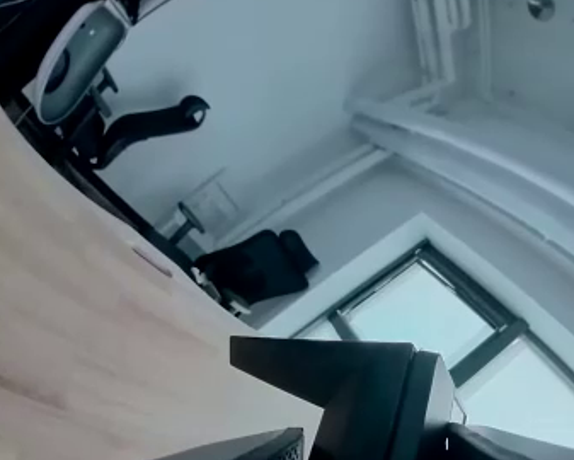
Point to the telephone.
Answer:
(367,454)

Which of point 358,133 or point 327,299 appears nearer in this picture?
point 327,299

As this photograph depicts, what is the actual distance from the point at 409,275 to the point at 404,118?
3.637 feet

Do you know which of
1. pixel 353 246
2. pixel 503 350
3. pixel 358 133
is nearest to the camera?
pixel 503 350

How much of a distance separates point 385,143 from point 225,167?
4.244 ft

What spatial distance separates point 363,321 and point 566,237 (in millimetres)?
1344

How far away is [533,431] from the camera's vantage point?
63.9 centimetres

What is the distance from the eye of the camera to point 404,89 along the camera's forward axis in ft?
7.700

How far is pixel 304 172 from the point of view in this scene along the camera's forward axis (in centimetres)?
247.6

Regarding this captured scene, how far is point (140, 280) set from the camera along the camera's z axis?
50.8cm

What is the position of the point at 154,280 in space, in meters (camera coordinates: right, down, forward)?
(-0.283, 0.093, 0.547)

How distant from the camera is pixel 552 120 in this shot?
1464 millimetres

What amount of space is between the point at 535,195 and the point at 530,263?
0.385 metres

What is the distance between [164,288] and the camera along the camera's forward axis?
559mm

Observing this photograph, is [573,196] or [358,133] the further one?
[358,133]

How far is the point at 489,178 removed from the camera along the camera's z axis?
3.795 ft

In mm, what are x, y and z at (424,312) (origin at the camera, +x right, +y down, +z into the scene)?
(888, 518, 1456)

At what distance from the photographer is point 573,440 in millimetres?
470
